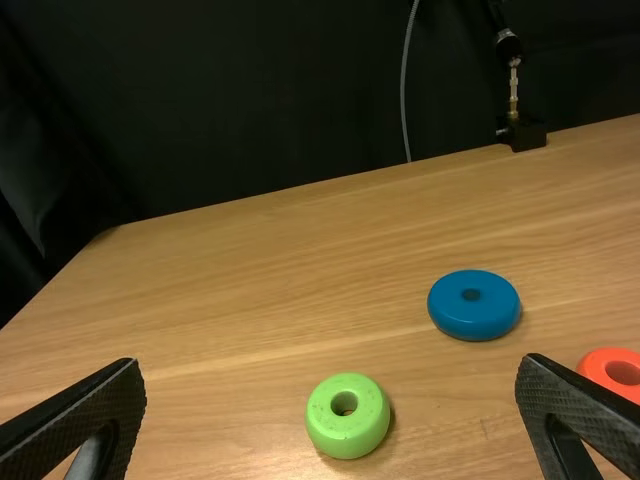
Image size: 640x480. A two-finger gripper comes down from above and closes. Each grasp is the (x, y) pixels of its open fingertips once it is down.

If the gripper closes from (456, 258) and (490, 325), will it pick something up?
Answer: No

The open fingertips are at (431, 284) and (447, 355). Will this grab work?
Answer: No

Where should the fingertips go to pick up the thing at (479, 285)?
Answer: [[414, 309], [535, 311]]

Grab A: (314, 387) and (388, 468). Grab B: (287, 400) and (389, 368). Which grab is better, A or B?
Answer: A

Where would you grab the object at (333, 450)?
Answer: [[292, 440], [406, 403]]

